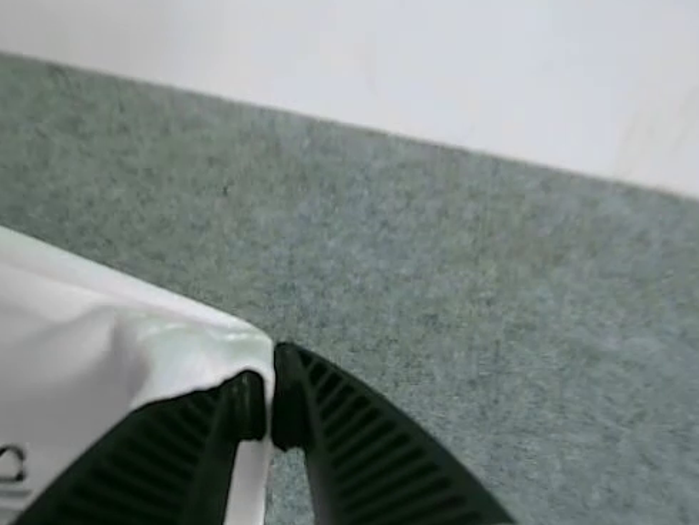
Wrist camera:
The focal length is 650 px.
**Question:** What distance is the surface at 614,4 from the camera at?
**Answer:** Roughly 0.434 m.

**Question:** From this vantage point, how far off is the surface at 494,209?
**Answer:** The depth is 0.495 m.

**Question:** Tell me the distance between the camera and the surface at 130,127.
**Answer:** Its depth is about 0.476 m.

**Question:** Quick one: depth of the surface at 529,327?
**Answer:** Maybe 0.443 m.

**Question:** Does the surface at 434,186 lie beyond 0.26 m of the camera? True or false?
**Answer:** True.

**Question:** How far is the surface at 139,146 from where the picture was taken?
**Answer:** I'd say 0.467 m.

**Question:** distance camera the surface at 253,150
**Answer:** Roughly 0.485 m from the viewpoint.

